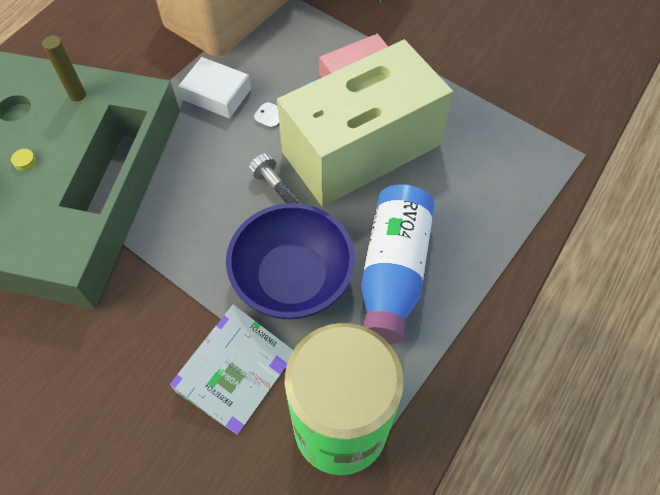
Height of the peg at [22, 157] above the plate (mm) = 6
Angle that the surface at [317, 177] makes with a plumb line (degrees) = 0
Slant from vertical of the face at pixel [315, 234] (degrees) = 44
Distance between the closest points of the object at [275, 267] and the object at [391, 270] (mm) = 8
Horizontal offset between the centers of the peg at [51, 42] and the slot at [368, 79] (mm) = 250
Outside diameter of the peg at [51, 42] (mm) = 14
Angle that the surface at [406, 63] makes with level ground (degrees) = 0
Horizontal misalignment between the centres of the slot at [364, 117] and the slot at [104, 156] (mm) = 211
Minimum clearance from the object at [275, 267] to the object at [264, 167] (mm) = 8
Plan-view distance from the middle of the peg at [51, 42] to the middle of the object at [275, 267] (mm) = 242
